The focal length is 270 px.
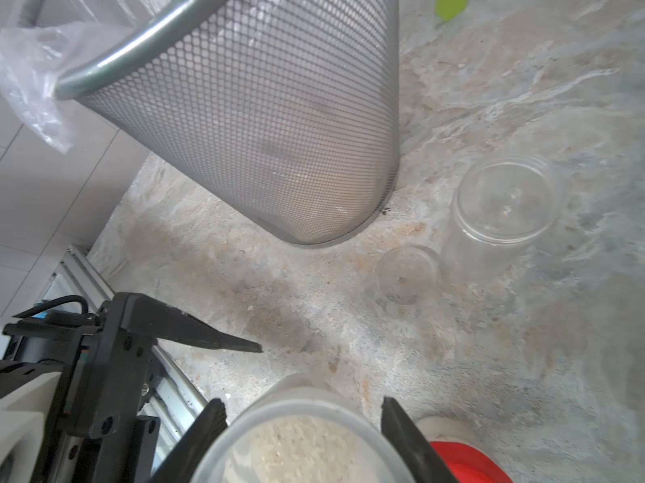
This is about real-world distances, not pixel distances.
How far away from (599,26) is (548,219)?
11.97 inches

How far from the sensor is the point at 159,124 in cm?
15.1

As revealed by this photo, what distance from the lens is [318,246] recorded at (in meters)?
0.373

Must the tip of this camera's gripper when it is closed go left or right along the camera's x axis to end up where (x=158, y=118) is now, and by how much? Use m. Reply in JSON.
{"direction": "left", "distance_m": 0.084}

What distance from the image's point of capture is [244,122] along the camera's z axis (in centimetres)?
16.4

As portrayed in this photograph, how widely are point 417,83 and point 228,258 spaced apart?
36.3cm

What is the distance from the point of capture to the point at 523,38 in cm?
37.7

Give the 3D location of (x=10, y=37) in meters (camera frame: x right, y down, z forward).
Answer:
(-0.155, -0.095, 0.125)

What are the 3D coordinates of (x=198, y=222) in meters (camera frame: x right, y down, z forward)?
(-0.223, -0.031, 0.463)

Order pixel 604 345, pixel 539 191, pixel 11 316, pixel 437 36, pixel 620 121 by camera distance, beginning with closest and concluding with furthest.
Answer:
pixel 539 191 → pixel 604 345 → pixel 620 121 → pixel 437 36 → pixel 11 316

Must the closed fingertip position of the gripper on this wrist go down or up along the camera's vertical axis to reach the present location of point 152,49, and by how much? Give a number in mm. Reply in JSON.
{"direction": "up", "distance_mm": 125}

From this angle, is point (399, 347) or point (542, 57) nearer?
point (399, 347)

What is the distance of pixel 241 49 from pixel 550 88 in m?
0.377

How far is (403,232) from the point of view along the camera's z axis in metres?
0.343

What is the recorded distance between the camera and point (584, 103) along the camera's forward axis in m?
0.329

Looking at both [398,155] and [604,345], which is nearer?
[604,345]

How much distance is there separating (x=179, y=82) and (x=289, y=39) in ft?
0.186

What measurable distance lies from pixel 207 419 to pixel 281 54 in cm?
15.0

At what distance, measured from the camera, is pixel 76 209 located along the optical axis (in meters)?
0.558

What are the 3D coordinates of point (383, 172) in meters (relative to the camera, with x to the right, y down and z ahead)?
(0.064, -0.069, 0.308)

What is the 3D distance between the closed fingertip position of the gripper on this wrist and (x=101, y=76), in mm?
150

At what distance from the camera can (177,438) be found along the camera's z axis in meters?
0.341

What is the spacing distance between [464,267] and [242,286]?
0.287 m

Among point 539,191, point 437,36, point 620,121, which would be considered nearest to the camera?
point 539,191

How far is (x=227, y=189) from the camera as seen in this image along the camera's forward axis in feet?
0.771

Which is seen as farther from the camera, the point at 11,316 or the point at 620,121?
the point at 11,316

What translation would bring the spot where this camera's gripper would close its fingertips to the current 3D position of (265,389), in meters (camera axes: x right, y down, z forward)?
(-0.065, 0.120, 0.239)
